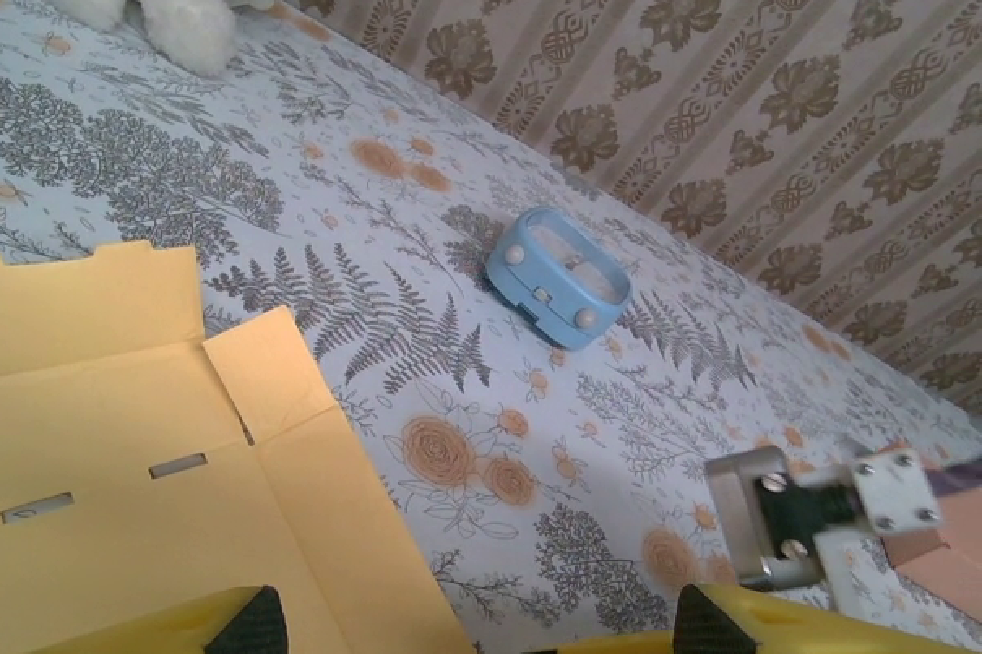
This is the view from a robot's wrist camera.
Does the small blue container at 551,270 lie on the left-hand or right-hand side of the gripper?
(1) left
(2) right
2
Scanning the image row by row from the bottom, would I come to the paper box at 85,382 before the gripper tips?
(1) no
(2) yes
1
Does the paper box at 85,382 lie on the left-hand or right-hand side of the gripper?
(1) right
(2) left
2
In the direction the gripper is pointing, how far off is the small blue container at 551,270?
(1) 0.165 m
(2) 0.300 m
2
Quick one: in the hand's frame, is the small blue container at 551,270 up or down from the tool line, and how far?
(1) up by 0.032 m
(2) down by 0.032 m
2
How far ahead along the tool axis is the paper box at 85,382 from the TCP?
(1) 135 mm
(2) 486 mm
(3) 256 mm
1
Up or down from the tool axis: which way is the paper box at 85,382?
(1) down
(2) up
1
